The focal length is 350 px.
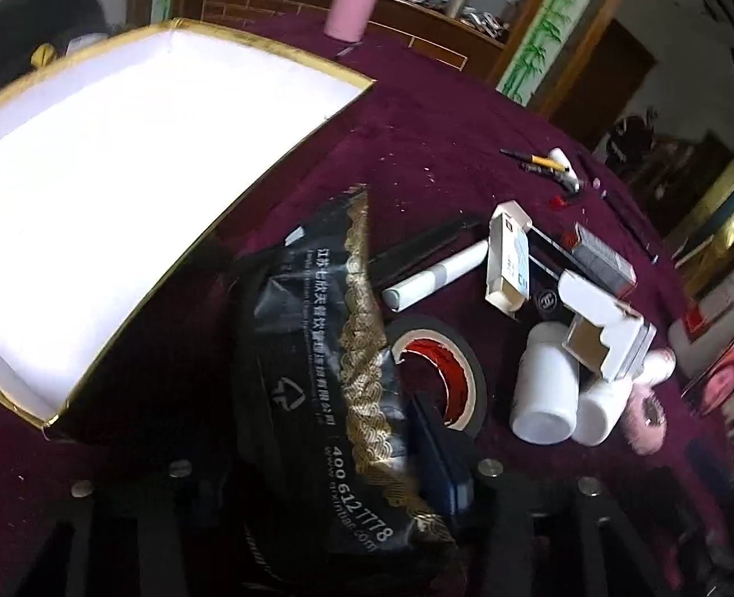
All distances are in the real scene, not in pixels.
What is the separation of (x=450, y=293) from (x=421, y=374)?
0.060 m

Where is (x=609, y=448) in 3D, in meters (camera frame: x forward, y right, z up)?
(0.178, 0.169, -0.099)

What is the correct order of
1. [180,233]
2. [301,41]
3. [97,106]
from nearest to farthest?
[180,233] → [97,106] → [301,41]

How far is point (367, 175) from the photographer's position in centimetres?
23.8

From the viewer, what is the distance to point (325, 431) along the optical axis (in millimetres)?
87

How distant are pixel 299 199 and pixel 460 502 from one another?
17.9cm

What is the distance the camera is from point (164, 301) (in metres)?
0.103

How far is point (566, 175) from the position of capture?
40.8 centimetres

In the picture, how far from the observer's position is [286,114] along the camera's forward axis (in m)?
0.242

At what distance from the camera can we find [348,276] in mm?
102

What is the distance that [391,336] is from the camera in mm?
139

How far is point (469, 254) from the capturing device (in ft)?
0.675

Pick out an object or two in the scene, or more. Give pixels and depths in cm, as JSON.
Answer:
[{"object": "open box", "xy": [82, 201], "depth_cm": 13.5}, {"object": "black foil packet", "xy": [331, 382], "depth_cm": 9.2}]

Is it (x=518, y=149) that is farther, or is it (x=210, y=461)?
(x=518, y=149)

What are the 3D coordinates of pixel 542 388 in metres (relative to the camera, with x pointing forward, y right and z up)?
(0.145, 0.083, -0.041)

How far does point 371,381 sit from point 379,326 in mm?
16

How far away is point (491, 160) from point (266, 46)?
0.257 m

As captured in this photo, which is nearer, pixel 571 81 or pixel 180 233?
pixel 180 233
